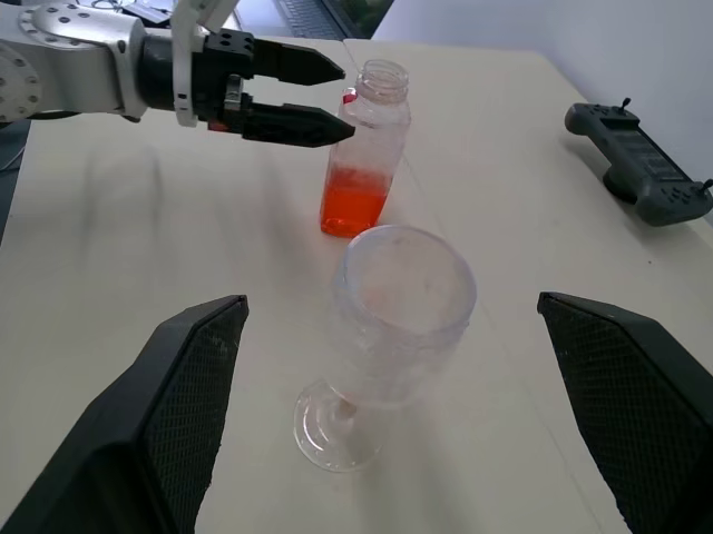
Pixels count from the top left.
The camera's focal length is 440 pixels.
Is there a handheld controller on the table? Yes, on the right.
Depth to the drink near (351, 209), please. 384 millimeters
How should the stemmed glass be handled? Gently, keeping it upright.
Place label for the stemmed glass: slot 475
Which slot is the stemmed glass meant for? The stemmed glass is meant for slot 475.
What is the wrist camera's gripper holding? The gripper's jaws are open and it isn't holding anything.
